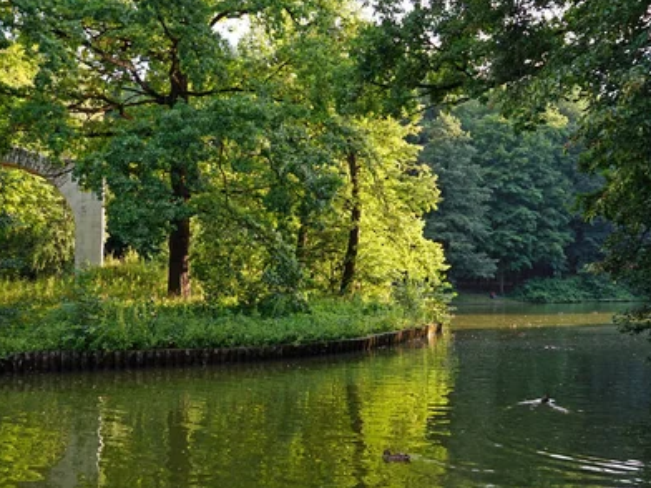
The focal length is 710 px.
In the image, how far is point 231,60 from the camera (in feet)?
58.7

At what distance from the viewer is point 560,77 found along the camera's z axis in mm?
8069

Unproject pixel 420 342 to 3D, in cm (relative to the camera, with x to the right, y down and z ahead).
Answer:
(290, 300, 2190)

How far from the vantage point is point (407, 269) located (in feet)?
78.5

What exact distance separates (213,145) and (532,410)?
30.5ft

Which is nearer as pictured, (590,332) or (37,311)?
(37,311)

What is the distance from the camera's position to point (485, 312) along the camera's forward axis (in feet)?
122

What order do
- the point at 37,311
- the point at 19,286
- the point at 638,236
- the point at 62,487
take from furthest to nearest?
the point at 19,286, the point at 37,311, the point at 638,236, the point at 62,487

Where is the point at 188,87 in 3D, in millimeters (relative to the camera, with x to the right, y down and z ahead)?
(-3932, -4501, 19961)

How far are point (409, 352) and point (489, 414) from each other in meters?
8.13

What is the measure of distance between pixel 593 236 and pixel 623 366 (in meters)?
40.1

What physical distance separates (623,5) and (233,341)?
11029 mm

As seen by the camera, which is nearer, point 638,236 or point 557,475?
point 557,475

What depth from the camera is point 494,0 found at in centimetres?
1143

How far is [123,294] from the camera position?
736 inches

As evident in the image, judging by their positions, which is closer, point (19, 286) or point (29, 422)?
point (29, 422)

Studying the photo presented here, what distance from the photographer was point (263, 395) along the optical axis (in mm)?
12240

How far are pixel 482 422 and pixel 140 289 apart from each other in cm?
1152

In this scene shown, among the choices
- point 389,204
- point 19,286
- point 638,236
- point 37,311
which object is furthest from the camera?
point 389,204

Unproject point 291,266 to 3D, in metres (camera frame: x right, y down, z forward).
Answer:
(-0.84, 0.54, 17.20)

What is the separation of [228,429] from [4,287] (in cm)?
1129

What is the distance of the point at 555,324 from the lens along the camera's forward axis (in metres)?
30.1

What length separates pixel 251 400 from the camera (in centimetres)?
1175
